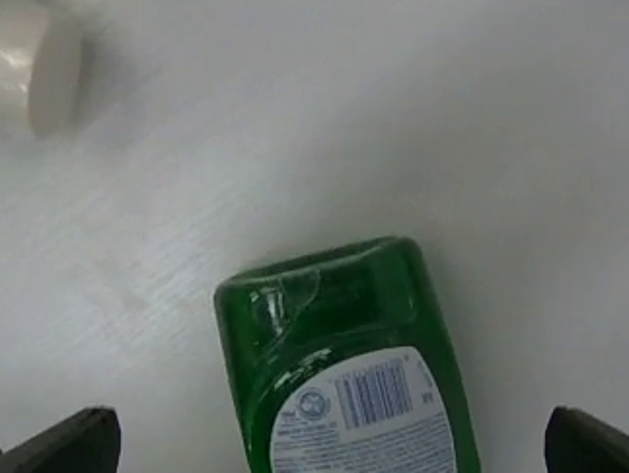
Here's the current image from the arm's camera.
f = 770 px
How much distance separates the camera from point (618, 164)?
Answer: Point (618, 164) sits about 32.7 cm away.
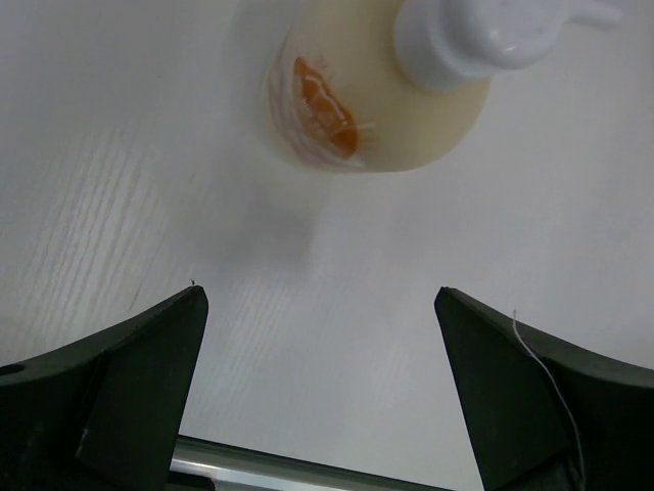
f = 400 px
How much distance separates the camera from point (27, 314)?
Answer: Point (27, 314) sits about 21.8 cm away.
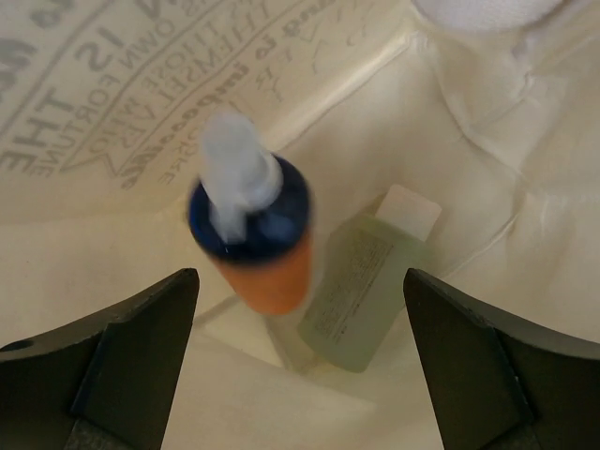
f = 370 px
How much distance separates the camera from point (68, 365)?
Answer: Point (68, 365) sits about 6.9 cm away.
